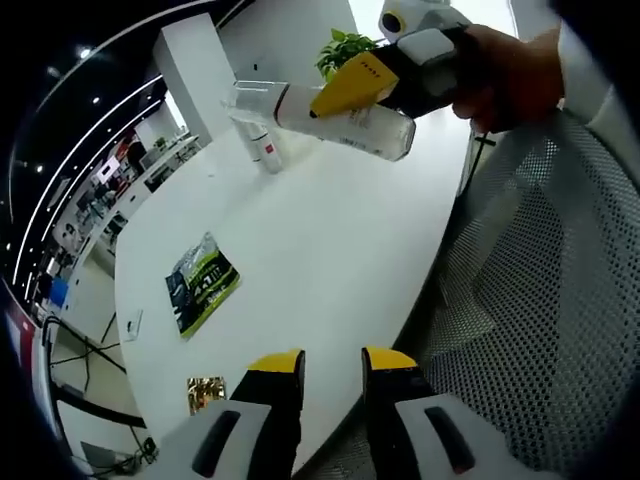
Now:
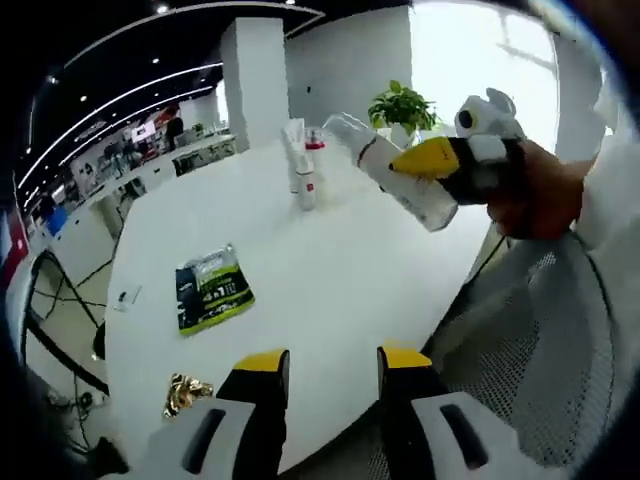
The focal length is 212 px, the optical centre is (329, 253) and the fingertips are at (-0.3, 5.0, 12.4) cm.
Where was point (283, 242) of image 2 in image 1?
[256, 211]
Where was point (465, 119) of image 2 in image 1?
[391, 24]
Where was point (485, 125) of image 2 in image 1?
[416, 22]
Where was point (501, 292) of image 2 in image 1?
[501, 194]
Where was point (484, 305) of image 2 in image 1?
[484, 214]
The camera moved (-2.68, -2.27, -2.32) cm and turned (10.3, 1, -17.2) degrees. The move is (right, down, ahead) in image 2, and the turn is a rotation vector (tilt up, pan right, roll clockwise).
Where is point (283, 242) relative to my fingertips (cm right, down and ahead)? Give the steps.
In image 1: (256, 211)
Lens distortion: too large to triangulate
Depth: about 34.8 cm
Right of the camera = (x - centre x) * depth / focal length = (283 - 329) * 34.8 / 212 = -7.6 cm
Down from the camera = (y - centre y) * depth / focal length = (242 - 253) * 34.8 / 212 = -1.8 cm
From the fingertips = (right, down, depth) - fingertips = (-7.6, -1.8, 34.8) - (-0.3, 5.0, 12.4) = (-7.3, -6.8, 22.4) cm
Would the fingertips close on that exact spot? no
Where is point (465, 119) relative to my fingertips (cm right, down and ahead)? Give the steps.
In image 1: (391, 24)
Lens distortion: too large to triangulate
Depth: about 15.2 cm
Right of the camera: about 14.1 cm
Down from the camera: about -13.9 cm
From the fingertips = (right, down, depth) - fingertips = (14.1, -13.9, 15.2) - (-0.3, 5.0, 12.4) = (14.4, -18.9, 2.8) cm
Would the fingertips close on that exact spot? no
